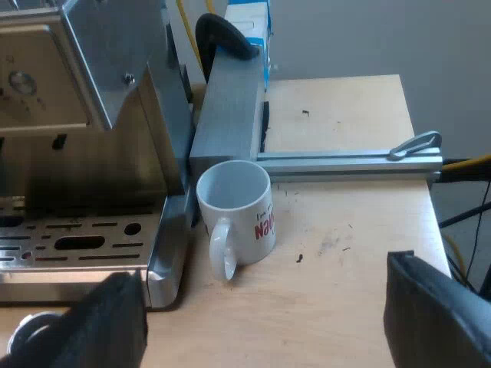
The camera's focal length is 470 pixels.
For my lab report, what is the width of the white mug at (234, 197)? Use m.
0.075
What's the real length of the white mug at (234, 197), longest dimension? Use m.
0.121
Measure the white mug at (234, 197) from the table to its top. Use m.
0.095
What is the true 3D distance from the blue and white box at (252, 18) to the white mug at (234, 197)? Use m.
0.464
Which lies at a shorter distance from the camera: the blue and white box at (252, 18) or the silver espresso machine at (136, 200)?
silver espresso machine
